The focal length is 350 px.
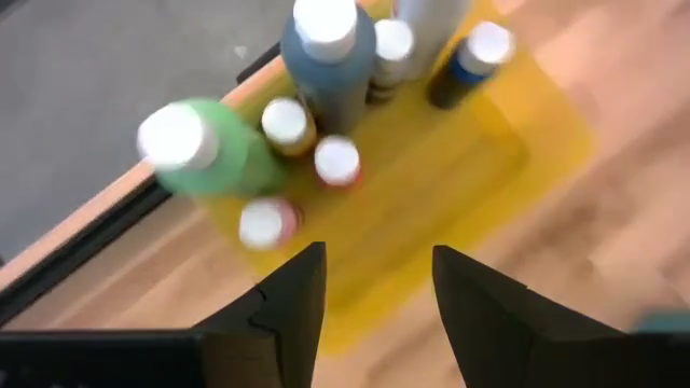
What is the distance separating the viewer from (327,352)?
308mm

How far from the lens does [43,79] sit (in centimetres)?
115.5

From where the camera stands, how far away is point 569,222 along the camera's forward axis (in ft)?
1.022

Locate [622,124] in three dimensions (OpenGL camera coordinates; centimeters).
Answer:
(24.9, 6.6, -31.3)

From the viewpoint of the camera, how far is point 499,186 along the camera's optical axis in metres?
0.312

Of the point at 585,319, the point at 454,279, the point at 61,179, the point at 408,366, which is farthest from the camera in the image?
the point at 61,179

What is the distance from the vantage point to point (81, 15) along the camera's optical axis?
116.1 cm

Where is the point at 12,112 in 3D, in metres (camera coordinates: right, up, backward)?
(-1.119, 0.283, -1.153)

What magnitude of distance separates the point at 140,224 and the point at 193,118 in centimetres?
20.7

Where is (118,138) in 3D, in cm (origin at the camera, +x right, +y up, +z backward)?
(-76.5, 19.6, -115.0)

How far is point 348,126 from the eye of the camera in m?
0.280

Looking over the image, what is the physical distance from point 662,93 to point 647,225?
0.399 feet

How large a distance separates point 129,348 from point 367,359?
0.303m

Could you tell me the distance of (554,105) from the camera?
313 millimetres

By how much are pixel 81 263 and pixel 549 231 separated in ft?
1.370

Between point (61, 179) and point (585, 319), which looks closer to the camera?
point (585, 319)

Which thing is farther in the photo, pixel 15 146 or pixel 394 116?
pixel 15 146

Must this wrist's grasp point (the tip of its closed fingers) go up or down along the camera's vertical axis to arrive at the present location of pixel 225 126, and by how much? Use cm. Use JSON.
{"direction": "up", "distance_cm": 5.4}

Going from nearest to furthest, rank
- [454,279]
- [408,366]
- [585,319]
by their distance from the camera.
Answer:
1. [585,319]
2. [454,279]
3. [408,366]

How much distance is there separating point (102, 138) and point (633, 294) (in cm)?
139.1

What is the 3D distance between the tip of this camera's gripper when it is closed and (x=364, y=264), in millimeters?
205

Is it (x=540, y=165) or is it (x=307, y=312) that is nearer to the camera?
(x=307, y=312)

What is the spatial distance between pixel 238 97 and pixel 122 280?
7.60 inches

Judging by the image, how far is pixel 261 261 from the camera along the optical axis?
1.008 feet

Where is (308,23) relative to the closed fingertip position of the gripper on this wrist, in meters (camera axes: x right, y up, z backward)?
(-0.027, 0.094, -0.040)

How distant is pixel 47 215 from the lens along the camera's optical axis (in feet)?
3.756

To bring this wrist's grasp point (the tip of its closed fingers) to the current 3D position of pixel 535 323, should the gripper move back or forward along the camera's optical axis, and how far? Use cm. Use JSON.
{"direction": "back", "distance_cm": 4.9}
